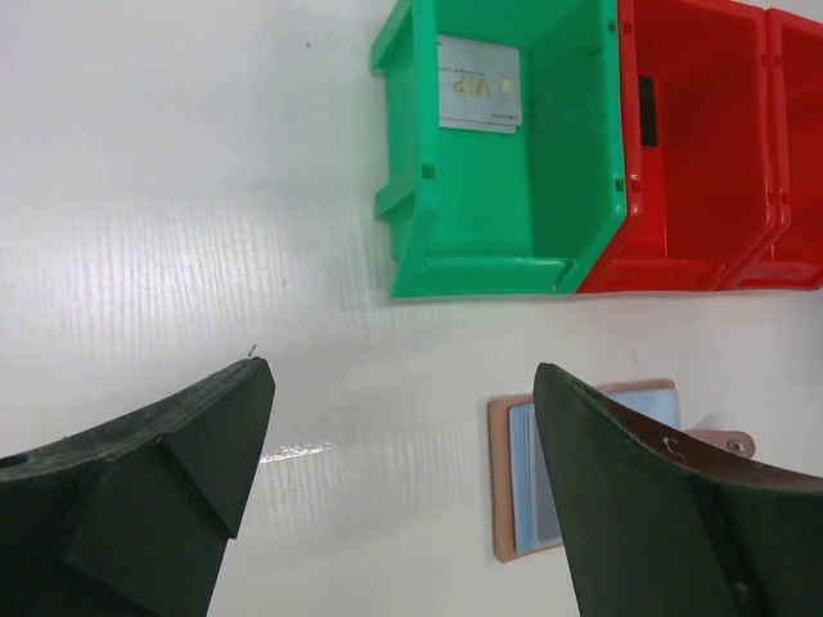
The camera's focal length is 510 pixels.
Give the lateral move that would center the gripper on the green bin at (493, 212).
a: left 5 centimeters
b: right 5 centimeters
b: right 5 centimeters
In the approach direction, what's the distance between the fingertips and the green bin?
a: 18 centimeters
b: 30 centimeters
a: 18 centimeters
